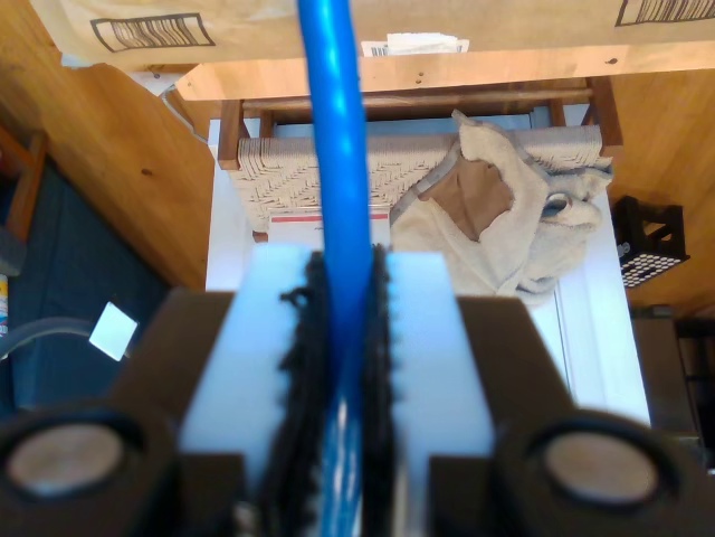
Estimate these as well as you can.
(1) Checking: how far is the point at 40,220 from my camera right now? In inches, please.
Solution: Approximately 85.9 in.
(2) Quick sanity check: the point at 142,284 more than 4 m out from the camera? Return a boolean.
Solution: False
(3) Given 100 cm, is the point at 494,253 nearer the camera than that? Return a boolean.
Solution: False
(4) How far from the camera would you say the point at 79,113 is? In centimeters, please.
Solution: Approximately 206.6 cm.
